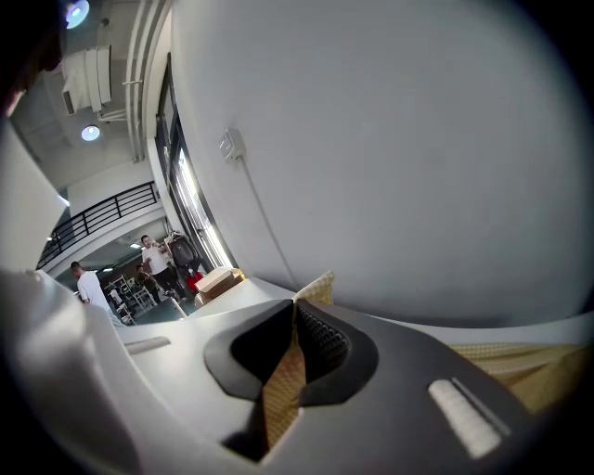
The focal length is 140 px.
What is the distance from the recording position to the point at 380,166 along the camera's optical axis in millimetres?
200

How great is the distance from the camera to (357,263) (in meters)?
0.298

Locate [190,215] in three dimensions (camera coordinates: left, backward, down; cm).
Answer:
(188.0, -216.0, -32.2)

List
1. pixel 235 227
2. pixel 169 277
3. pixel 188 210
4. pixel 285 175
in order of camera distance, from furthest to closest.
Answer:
pixel 169 277
pixel 188 210
pixel 235 227
pixel 285 175

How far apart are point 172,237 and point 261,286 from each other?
3329 millimetres

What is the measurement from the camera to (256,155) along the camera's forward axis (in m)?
0.357

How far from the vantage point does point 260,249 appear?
1.738 ft

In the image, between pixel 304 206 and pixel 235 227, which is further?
pixel 235 227

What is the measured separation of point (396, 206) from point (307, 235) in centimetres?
21.4

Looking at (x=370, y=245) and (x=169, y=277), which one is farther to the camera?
(x=169, y=277)

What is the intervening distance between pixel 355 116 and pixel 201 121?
25.42 inches

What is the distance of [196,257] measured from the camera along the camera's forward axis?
8.931ft

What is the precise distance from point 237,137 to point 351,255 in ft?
1.546

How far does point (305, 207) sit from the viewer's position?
0.328 metres

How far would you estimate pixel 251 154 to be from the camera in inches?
14.39

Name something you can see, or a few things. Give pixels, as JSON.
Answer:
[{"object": "cloth", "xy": [281, 391]}]

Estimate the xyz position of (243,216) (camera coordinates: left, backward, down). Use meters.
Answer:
(0.198, -0.512, -0.065)

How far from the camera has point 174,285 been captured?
2804 millimetres
